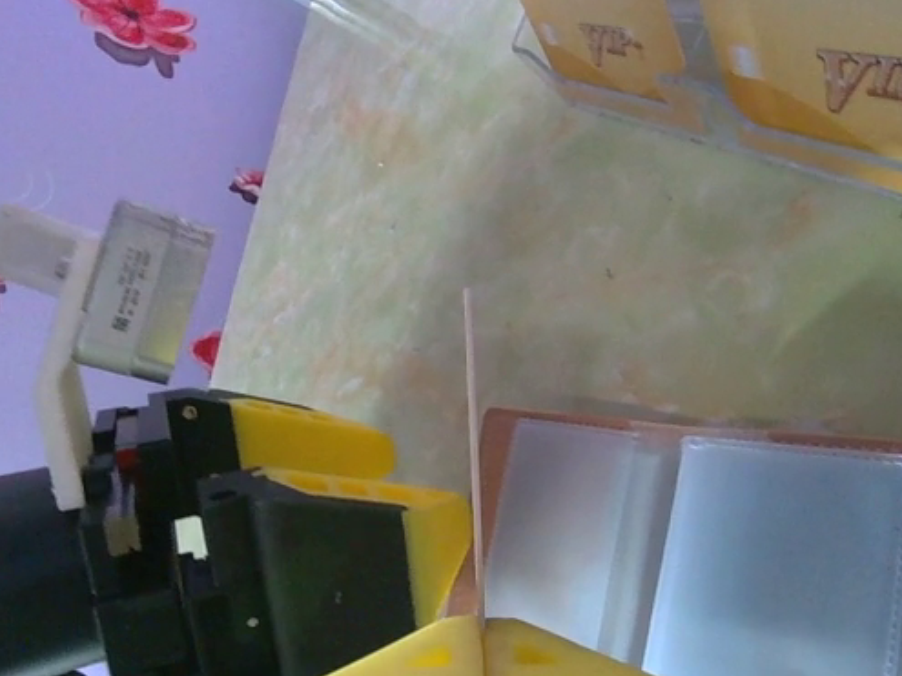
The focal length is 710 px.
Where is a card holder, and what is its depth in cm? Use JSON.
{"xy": [788, 547], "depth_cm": 15.2}
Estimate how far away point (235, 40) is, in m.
0.725
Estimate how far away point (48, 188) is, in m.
0.631
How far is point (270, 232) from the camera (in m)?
0.587
